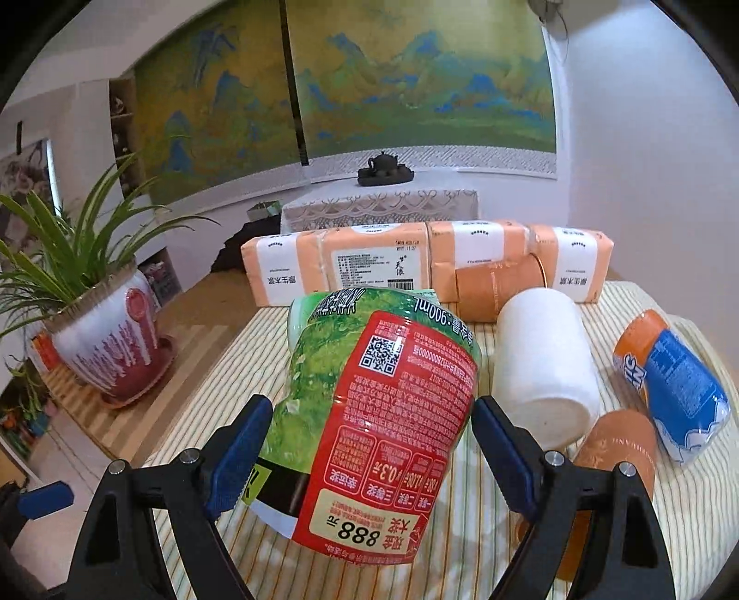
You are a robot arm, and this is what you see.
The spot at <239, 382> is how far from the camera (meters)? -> 0.248m.
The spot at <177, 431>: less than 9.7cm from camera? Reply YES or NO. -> NO.
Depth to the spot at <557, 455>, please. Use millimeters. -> 66mm.
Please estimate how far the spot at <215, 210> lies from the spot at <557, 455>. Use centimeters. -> 222.9cm.
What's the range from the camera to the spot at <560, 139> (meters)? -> 1.122m.
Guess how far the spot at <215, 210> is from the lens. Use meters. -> 1.750m.
